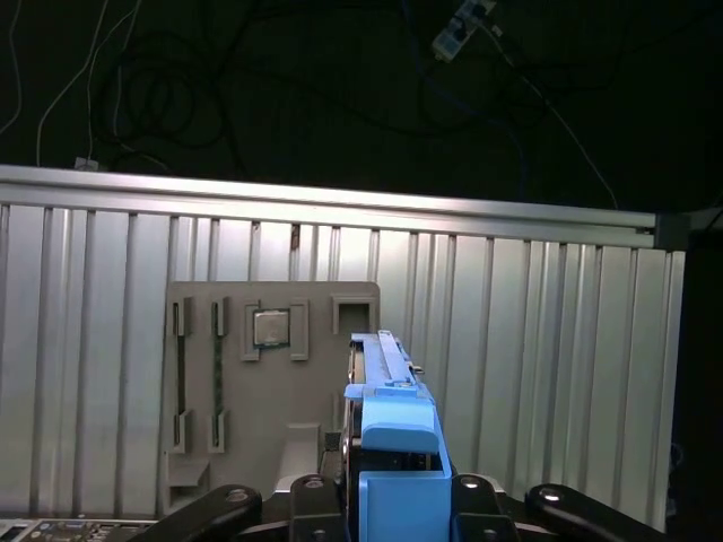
<question>Move the grey fixture tray at (214, 384), not the camera: which way, horizontally, gets it centred in the image?</question>
<answer>right</answer>
<question>Suppose the fingers open to 6 centimetres. Is the small processor chip at (269, 326) too wide to slip between them? True or false?</question>
<answer>false</answer>
<question>what move in the camera's directions, left/right, up/down and forward/back, gets the grey fixture tray at (214, 384) to where the small processor chip at (269, 326) is? In centimetres, please.</question>
<answer>5.2 centimetres to the right / 5.5 centimetres up / 0.4 centimetres forward</answer>
